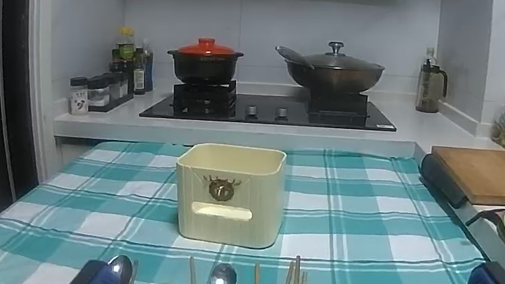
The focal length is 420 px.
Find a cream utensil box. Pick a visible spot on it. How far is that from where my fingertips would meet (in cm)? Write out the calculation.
Where the fingertips would meet: pixel (294, 254), depth ≈ 12.9 cm
Cream utensil box: pixel (228, 188), depth ≈ 61.4 cm
Forward = object depth - fingertip depth = 61.4 - 12.9 = 48.5 cm
Right of the fingertips ≈ -9.4 cm
Down from the fingertips ≈ 3.8 cm
Straight-line distance = √(forward² + right² + down²) = √(48.5² + (-9.4)² + 3.8²) = 49.5 cm
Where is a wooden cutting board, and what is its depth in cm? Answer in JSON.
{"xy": [490, 175], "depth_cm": 76.9}
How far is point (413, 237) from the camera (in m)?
0.691
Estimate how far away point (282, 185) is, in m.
0.661
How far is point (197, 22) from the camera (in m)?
1.575
